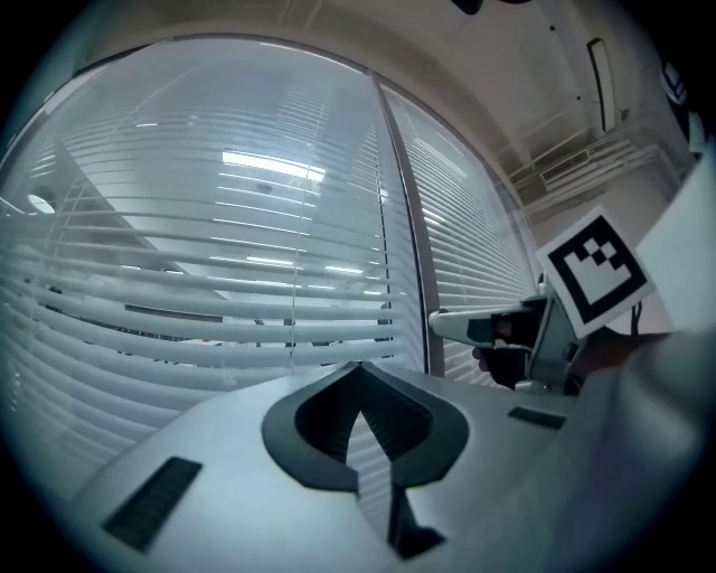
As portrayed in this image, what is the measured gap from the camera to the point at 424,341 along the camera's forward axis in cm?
20.3

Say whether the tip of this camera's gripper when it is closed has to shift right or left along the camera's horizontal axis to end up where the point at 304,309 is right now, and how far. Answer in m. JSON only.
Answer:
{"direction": "left", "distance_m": 0.062}

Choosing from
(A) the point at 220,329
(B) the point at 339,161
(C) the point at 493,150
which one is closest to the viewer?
(A) the point at 220,329

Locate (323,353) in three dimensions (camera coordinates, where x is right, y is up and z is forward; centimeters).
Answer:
(-3.5, -6.6, 15.7)

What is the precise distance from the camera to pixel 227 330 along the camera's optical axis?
12.1cm

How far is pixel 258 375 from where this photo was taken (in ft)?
0.41

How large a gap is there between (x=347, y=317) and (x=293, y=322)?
0.06 meters

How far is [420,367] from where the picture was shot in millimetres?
198

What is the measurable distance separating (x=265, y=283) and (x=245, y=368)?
79mm

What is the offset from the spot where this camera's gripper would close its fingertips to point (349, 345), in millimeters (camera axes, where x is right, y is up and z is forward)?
(-19, -9, 62)

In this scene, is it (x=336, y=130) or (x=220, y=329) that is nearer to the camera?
(x=220, y=329)

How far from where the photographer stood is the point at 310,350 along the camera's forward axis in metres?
0.15

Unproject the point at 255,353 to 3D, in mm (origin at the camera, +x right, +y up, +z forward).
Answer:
(-91, -59, 128)

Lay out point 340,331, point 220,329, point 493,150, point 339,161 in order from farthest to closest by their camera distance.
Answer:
point 493,150, point 339,161, point 340,331, point 220,329

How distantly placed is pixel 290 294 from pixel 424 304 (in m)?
0.16

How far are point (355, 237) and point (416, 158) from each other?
336 mm

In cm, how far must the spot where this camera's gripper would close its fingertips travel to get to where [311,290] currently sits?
9.5

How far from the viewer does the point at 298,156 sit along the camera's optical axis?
19.6cm

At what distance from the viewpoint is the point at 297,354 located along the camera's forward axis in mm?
145

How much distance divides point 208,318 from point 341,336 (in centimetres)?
12.8

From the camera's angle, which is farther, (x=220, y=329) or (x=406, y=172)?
(x=406, y=172)

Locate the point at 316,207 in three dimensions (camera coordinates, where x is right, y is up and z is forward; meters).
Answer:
(-0.054, 0.096, 0.193)

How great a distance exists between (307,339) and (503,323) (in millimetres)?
168

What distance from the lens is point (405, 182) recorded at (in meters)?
0.26

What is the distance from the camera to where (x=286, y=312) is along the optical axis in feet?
0.49
